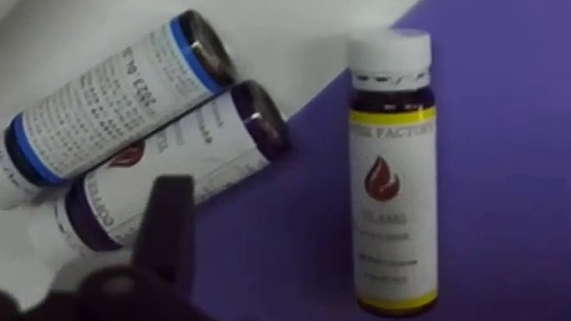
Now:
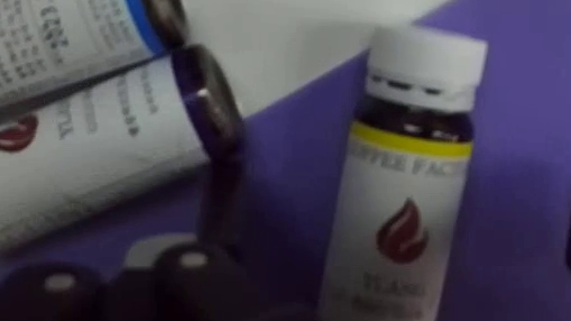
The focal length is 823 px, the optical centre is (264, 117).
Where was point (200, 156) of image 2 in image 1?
[257, 154]
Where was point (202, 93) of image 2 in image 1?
[255, 115]
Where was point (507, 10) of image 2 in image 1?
[458, 1]
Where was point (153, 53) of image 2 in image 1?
[214, 92]
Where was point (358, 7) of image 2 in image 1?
[350, 23]
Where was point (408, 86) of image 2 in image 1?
[393, 78]
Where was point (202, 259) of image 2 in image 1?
on the gripper
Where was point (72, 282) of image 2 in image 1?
on the gripper
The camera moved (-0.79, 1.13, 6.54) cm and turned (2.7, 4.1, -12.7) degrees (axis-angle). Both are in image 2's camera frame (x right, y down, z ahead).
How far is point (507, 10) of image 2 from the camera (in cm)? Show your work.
Match in image 1: (458, 1)
Lens distortion: small
Corrected for the turn = (458, 1) rotated by (-2.7, -4.1, 12.7) degrees = (413, 80)
Disparity in x = 413 - 507 = -94 px
Pixels from centre = 413 - 264 = 149 px
Depth = (focal length * move right - pixels from centre * move ahead) / disparity = (823 * (-0.79) - 149 * 6.54) / (-94) = (-650.17 - 974.46) / (-94) = -1624.63 / (-94) = 17.3 cm
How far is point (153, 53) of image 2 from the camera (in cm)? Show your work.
Match in image 1: (214, 92)
Lens distortion: small
Corrected for the turn = (214, 92) rotated by (-2.7, -4.1, 12.7) degrees = (158, 113)
Disparity in y = 113 - 53 = 60 px
Pixels from centre = 113 - 117 = -4 px
Depth = (focal length * move down - pixels from centre * move ahead) / disparity = (823 * 1.13 - (-4) * 6.54) / 60 = (929.99 - (-26.16)) / 60 = 956.15 / 60 = 15.9 cm
